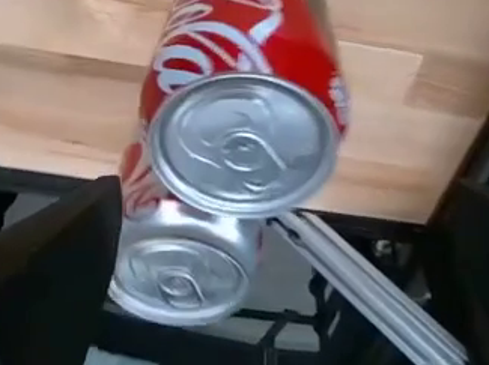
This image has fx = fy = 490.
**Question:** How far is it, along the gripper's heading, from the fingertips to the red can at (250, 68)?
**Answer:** 1.2in or so.

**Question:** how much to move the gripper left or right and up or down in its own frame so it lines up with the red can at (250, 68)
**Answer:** Move 0.4in left and 0.8in up.

